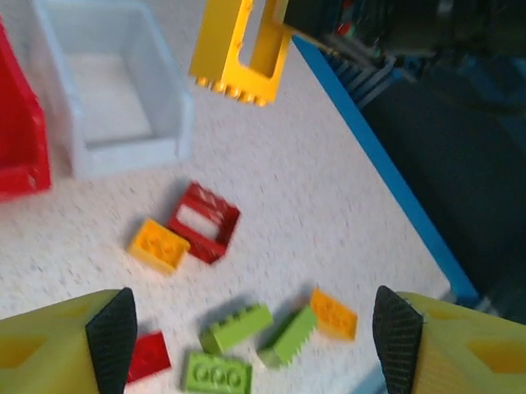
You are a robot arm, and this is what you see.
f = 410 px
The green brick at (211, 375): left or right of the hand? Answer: Left, no doubt.
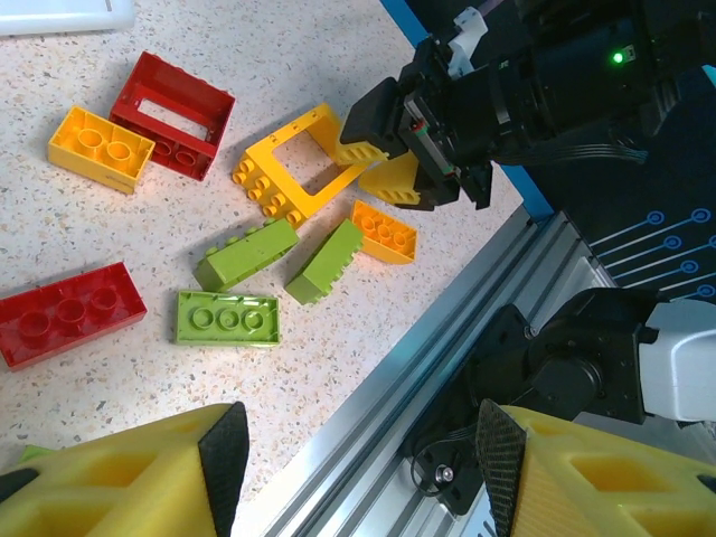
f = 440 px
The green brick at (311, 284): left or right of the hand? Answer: Left, no doubt.
